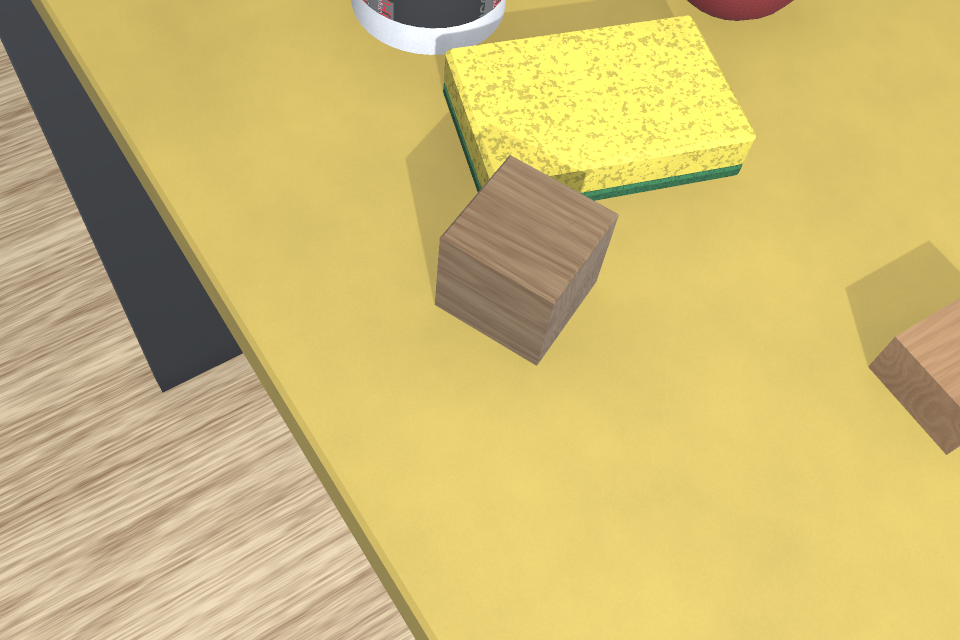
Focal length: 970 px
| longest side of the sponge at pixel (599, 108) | 111 millimetres. |
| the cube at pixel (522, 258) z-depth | 315 millimetres. |
